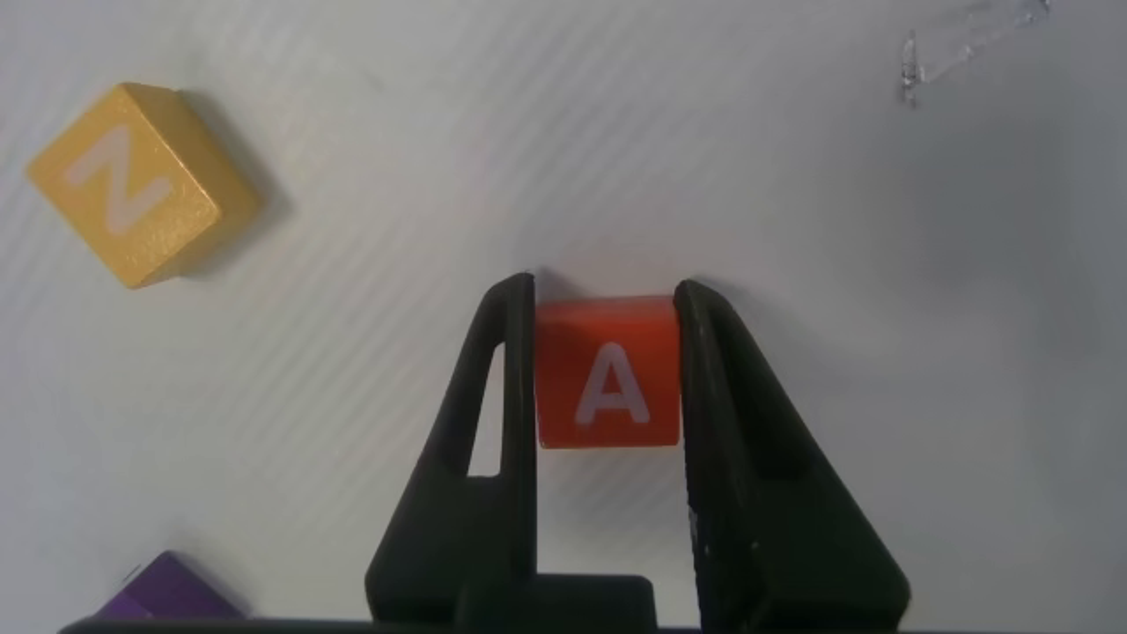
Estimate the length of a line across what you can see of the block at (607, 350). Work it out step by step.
Real span ≈ 3.2 cm
Edges: (606, 297), (609, 445)
Apparent span = √((609 - 606)² + (445 - 297)²) = 148 px
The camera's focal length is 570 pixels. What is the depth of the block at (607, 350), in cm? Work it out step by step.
Distance from the camera = focal length × real span / apparent span = 570 × 3.2 / 148 = 12.3 cm
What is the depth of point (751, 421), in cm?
9.3
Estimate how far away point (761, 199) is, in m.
0.12
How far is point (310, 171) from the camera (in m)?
0.12
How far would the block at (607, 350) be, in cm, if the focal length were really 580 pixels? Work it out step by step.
Distance from the camera = focal length × real span / apparent span = 580 × 3.2 / 148 = 12.5 cm
